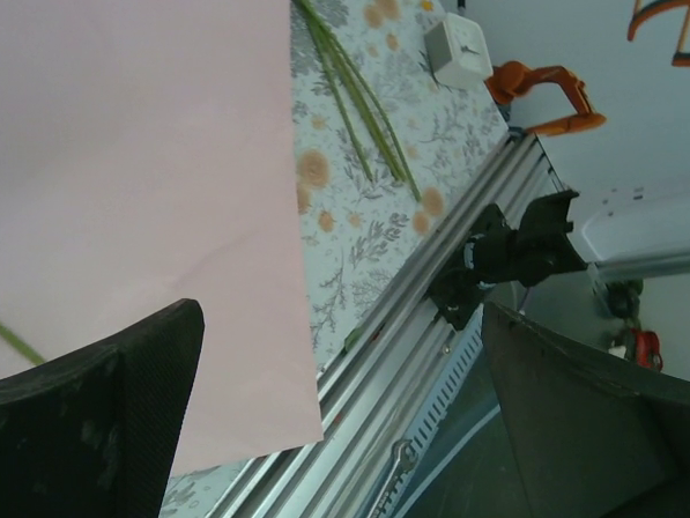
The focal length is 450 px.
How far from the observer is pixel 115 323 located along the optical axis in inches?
12.66

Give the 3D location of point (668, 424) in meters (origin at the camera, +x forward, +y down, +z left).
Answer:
(0.063, 0.023, -0.045)

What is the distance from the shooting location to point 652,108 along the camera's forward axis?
653mm

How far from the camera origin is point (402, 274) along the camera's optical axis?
517 millimetres

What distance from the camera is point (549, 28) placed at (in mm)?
664

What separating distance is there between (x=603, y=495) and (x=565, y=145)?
78.6 cm

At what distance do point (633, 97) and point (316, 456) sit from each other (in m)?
0.658

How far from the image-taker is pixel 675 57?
603mm

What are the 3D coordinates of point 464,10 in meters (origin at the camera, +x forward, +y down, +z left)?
(0.716, -0.396, -0.190)

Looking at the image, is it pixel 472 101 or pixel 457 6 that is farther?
pixel 457 6

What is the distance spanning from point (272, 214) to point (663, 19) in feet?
1.895

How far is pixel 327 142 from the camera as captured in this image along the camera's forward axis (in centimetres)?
47.7

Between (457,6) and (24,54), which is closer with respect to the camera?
(24,54)

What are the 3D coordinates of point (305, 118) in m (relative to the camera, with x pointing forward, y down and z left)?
(0.464, -0.145, 0.041)

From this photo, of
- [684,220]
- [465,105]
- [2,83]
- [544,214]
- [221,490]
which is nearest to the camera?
[2,83]

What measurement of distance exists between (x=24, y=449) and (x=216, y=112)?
375 millimetres

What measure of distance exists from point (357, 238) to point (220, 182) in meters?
0.158

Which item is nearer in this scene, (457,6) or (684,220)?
(684,220)

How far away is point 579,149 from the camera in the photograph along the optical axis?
2.455ft

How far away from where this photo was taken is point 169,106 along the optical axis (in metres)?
0.373

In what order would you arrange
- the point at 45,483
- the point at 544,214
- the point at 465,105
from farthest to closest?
the point at 465,105 > the point at 544,214 > the point at 45,483

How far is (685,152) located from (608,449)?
0.765 meters

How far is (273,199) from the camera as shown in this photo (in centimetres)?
42.2
